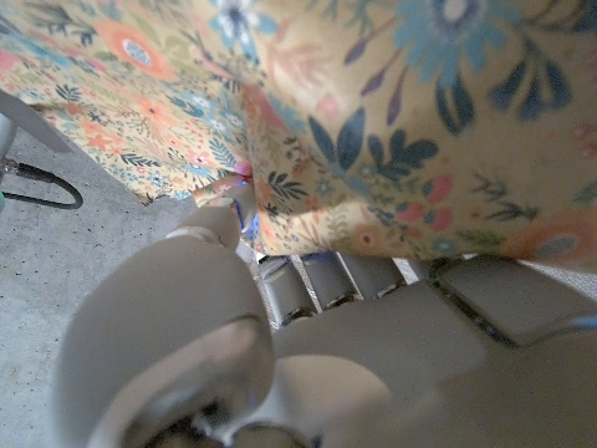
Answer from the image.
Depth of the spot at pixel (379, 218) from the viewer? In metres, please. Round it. 0.07 metres from the camera.
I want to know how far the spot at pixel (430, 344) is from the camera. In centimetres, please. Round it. It's 6 centimetres away.
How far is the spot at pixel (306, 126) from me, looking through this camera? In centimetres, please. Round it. Roughly 7 centimetres.
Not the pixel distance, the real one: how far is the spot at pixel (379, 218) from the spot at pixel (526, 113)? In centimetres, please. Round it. Looks like 4 centimetres.
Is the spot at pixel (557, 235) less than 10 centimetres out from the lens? Yes.
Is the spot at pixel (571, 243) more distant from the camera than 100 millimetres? No.
